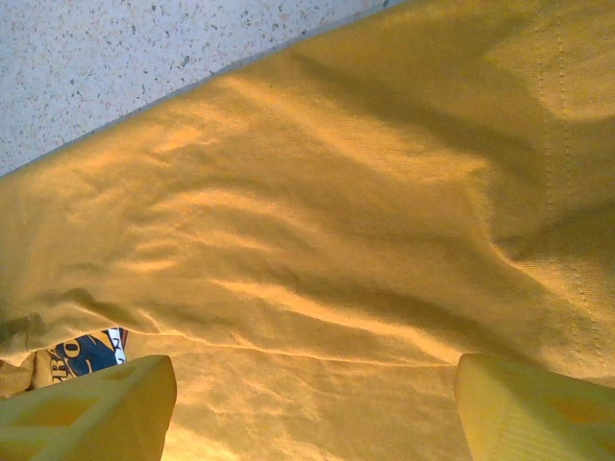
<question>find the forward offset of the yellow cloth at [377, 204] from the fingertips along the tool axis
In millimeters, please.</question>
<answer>89 mm.</answer>
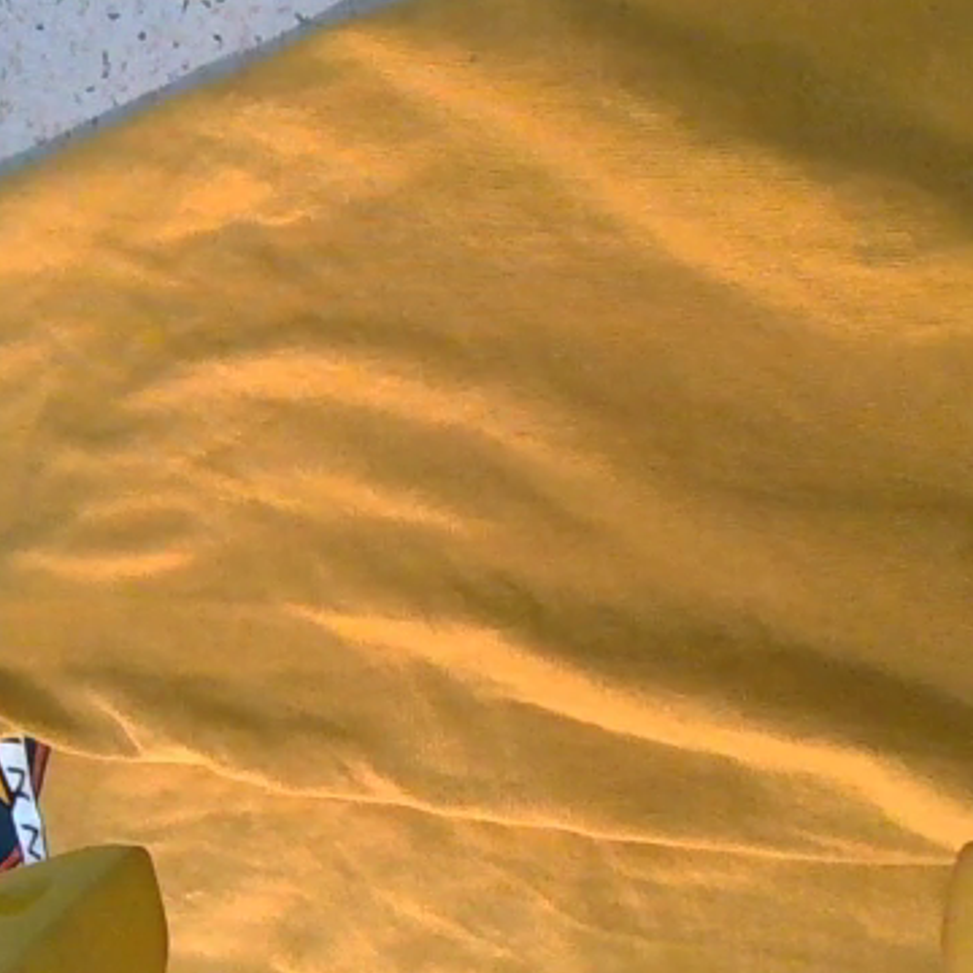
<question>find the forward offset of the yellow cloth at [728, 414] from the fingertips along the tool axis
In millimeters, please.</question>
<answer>91 mm.</answer>
